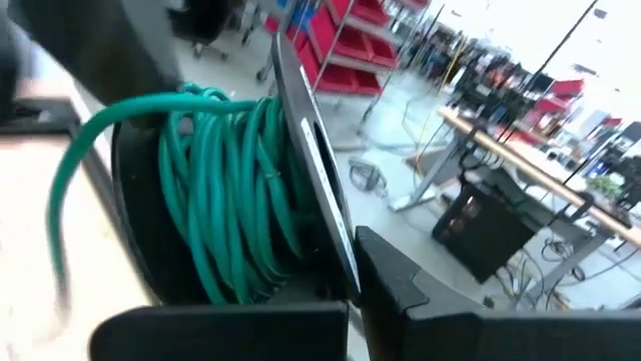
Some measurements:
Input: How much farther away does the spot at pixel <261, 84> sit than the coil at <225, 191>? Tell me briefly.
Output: By about 3.10 m.
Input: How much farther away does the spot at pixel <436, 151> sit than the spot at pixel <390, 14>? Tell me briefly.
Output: By about 0.48 m.
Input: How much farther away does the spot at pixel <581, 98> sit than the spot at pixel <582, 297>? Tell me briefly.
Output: By about 1.67 m.
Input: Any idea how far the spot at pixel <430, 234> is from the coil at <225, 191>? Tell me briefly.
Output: ~2.38 m
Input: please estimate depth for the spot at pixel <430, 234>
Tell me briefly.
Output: 2.30 m.
